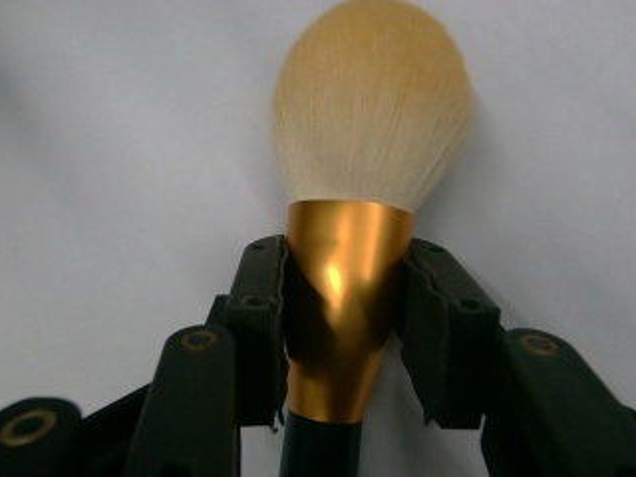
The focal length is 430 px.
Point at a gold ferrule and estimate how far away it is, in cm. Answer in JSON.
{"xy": [348, 235], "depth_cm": 7.9}
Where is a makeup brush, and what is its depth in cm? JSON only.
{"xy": [372, 94], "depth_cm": 7.7}
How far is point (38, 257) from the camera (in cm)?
12.8
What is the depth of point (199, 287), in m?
0.12
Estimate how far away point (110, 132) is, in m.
0.13
